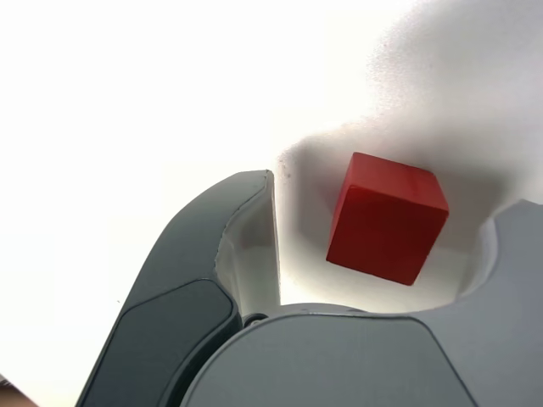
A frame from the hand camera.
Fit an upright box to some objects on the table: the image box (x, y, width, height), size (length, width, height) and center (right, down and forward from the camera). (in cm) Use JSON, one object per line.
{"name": "red cube", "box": [327, 153, 122, 132], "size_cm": [3.9, 3.7, 4.3], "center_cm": [4.8, 0.3, 14.9]}

